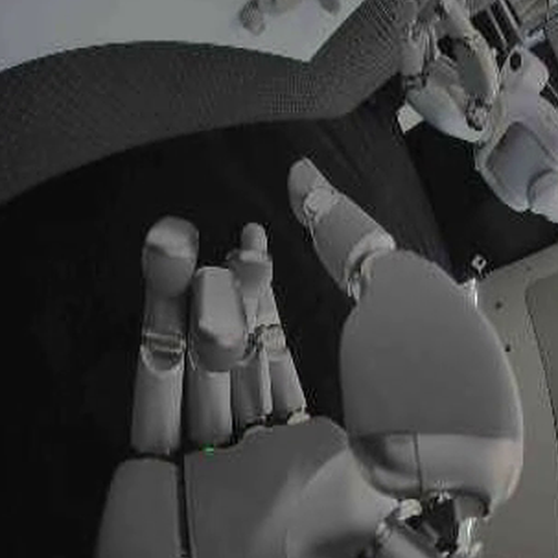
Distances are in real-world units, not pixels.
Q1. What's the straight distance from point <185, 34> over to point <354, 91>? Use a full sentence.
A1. The vector from point <185, 34> to point <354, 91> has a length of 51 cm.

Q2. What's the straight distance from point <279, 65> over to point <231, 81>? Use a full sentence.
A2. The vector from point <279, 65> to point <231, 81> has a length of 8 cm.

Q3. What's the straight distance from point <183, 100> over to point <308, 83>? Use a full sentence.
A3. The vector from point <183, 100> to point <308, 83> has a length of 25 cm.

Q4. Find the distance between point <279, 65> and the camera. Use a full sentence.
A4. The estimated depth of point <279, 65> from the camera is 30 cm.

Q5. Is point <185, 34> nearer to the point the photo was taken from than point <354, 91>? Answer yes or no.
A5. Yes

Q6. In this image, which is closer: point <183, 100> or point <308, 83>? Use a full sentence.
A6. Measured from the camera, the closer of point <183, 100> and point <308, 83> is point <183, 100>.

